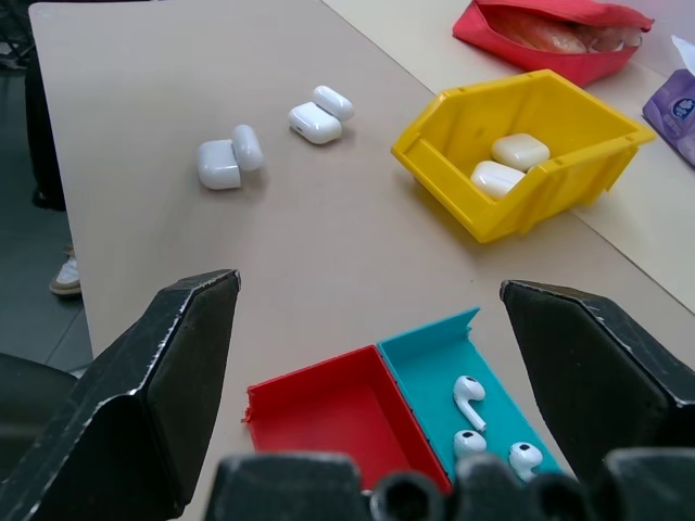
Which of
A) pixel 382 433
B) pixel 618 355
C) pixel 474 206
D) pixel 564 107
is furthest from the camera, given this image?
pixel 564 107

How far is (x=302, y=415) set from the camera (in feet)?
0.736

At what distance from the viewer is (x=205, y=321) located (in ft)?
0.248

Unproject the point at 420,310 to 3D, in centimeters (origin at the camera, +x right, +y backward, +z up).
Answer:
(5.4, -29.0, -3.6)

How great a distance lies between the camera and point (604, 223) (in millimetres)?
378

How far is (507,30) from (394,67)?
168 mm

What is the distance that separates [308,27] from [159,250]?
433 millimetres

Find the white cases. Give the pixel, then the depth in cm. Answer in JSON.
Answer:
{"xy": [248, 150], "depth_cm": 34.8}

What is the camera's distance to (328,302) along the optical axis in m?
0.286

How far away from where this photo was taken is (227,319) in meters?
0.093

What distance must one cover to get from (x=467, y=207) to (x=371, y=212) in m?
0.077

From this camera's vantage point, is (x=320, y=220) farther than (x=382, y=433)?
Yes

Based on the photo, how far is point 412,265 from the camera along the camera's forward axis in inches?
12.47

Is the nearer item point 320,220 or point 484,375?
point 484,375

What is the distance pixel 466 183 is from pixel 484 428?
0.169m

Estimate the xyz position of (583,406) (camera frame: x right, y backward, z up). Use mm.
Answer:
(41, -71, -25)

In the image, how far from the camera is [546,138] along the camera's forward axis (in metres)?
0.412

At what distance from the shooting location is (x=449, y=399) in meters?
0.242
